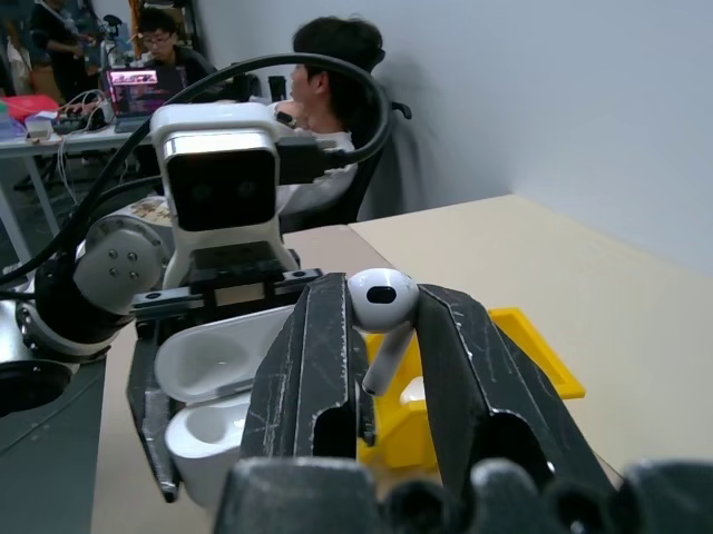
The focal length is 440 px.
Operator: How far from the camera would you say point (x=18, y=335) is?
Robot: Point (x=18, y=335) has a depth from the camera of 27.5cm.
Operator: How far from the camera would you say point (x=486, y=314) is?
Robot: Point (x=486, y=314) has a depth from the camera of 7.8cm.
Operator: How far from the camera would you say point (x=322, y=362) is?
Robot: Point (x=322, y=362) has a depth from the camera of 6.5cm.
Operator: How far from the camera would you say point (x=306, y=344) is?
Robot: Point (x=306, y=344) has a depth from the camera of 6.8cm.
Operator: How far from the camera would you say point (x=478, y=423) is?
Robot: Point (x=478, y=423) has a depth from the camera of 6.1cm.
